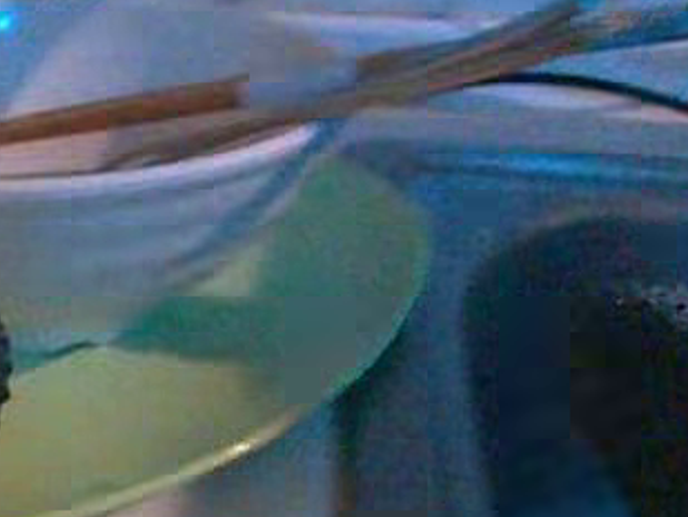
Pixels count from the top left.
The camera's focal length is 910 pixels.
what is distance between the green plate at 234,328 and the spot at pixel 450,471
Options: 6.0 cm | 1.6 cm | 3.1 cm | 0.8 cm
6.0 cm
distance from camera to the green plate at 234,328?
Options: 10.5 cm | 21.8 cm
21.8 cm
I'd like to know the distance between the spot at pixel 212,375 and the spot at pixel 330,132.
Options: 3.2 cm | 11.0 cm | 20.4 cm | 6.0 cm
6.0 cm
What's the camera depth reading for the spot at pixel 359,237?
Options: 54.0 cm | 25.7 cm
25.7 cm
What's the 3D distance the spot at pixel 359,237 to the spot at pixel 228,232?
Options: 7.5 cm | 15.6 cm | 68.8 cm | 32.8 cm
7.5 cm
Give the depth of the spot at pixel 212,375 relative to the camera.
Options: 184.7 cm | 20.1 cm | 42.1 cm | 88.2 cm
20.1 cm
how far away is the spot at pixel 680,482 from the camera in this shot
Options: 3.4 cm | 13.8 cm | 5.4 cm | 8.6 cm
8.6 cm
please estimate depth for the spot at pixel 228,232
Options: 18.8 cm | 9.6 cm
18.8 cm
